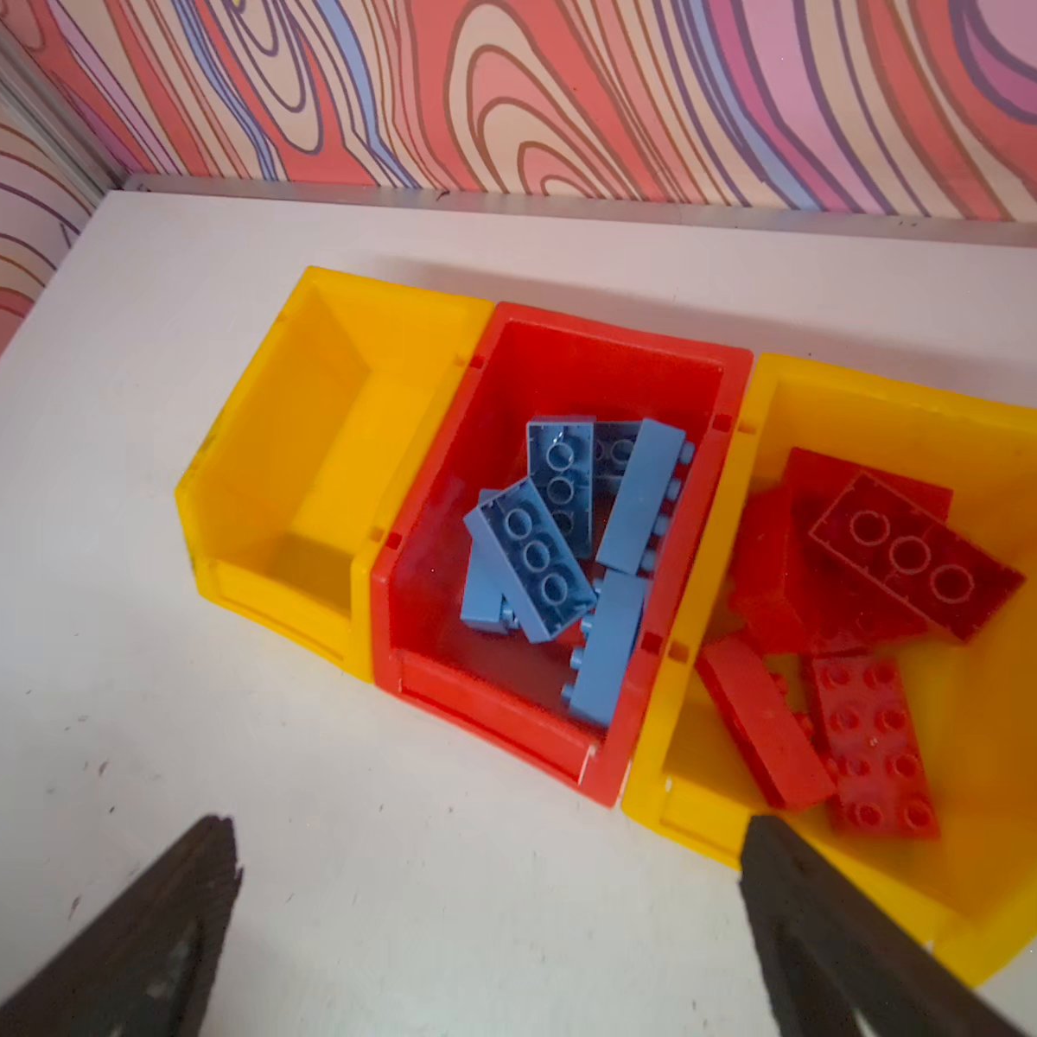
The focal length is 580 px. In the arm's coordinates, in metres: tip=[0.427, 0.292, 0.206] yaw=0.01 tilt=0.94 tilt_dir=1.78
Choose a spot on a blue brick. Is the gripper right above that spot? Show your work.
Blue brick: pixel (527, 556)
Where the gripper would land: (587, 822)
Offset right in the picture ≈ -0.015 m
Offset up in the picture ≈ 0.105 m
Picture right, in the arm's axes = (cos(yaw), sin(yaw)) = (cos(0.01), sin(0.01)) = (1.000, 0.010)
Picture up, in the arm's axes = (-sin(yaw), cos(yaw)) = (-0.010, 1.000)
Move = offset right × picture right + offset up × picture up = -0.015 × (1.000, 0.010) + 0.105 × (-0.010, 1.000) = (-0.016, 0.105) m
Target = tip + move = (0.427, 0.292) + (-0.016, 0.105) = (0.411, 0.397) m
Distance to move = √((-0.016)² + 0.105²) = 0.106 m
Lined up (within 0.02 m)? 0.106 ≥ 0.02, so no
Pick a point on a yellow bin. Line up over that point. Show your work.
Yellow bin: pixel (297, 480)
Where the gripper would land: (587, 822)
Offset right in the picture ≈ -0.158 m
Offset up in the picture ≈ 0.176 m
Picture right, in the arm's axes = (cos(yaw), sin(yaw)) = (cos(0.01), sin(0.01)) = (1.000, 0.010)
Picture up, in the arm's axes = (-sin(yaw), cos(yaw)) = (-0.010, 1.000)
Move = offset right × picture right + offset up × picture up = -0.158 × (1.000, 0.010) + 0.176 × (-0.010, 1.000) = (-0.160, 0.174) m
Target = tip + move = (0.427, 0.292) + (-0.160, 0.174) = (0.267, 0.466) m
Distance to move = √((-0.160)² + 0.174²) = 0.236 m
Lined up before moving (within 0.02 m)? 0.236 ≥ 0.02, so no
